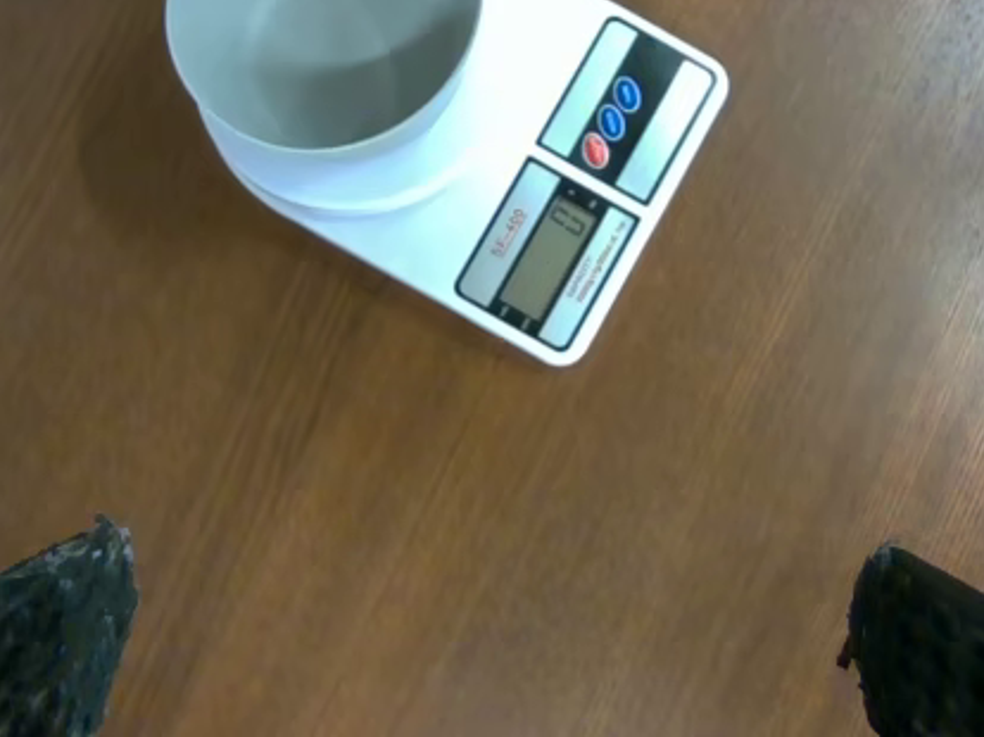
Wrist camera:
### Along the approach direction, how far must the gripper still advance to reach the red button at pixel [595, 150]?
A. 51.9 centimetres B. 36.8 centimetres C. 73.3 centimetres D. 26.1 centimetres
D

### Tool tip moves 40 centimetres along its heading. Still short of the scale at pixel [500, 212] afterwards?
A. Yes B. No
B

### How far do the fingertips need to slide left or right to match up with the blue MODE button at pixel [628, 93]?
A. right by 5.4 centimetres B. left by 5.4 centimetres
A

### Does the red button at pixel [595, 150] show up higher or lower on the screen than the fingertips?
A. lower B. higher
B

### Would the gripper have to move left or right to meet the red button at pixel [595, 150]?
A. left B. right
B

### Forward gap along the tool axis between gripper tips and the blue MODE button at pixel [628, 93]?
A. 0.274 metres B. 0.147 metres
A

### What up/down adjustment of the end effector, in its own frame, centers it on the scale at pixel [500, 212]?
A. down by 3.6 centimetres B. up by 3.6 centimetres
A

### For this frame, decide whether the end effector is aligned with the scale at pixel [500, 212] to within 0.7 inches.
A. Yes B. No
B

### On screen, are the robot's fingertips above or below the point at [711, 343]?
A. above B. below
B

